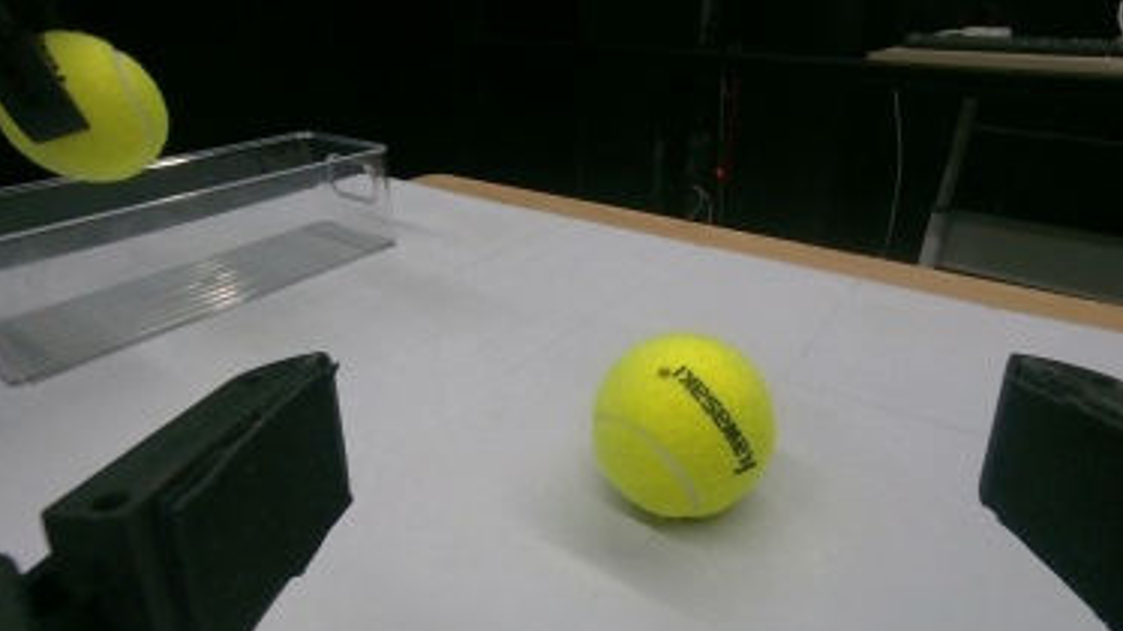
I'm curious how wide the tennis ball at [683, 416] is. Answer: About 6.0 centimetres.
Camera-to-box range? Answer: About 33.9 centimetres.
